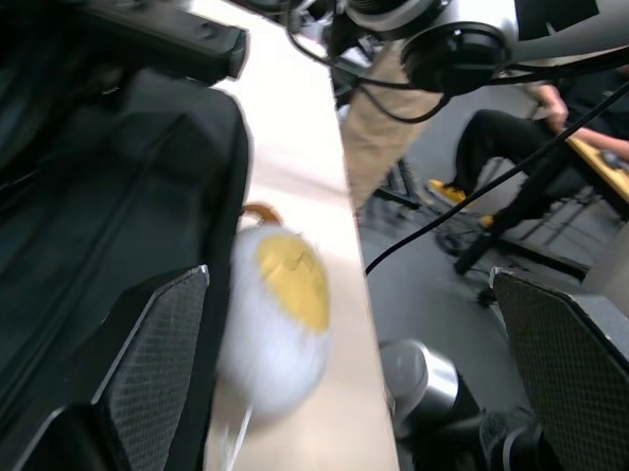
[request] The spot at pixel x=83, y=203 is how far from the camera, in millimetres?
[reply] Its depth is about 133 millimetres.
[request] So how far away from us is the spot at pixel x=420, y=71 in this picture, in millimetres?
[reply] Around 249 millimetres.
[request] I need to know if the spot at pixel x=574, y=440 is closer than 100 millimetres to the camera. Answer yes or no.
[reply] Yes
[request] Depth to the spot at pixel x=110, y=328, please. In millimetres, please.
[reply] Roughly 65 millimetres from the viewpoint.
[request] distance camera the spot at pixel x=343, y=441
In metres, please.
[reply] 0.190 metres or so.
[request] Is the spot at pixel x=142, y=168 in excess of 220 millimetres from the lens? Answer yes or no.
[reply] No
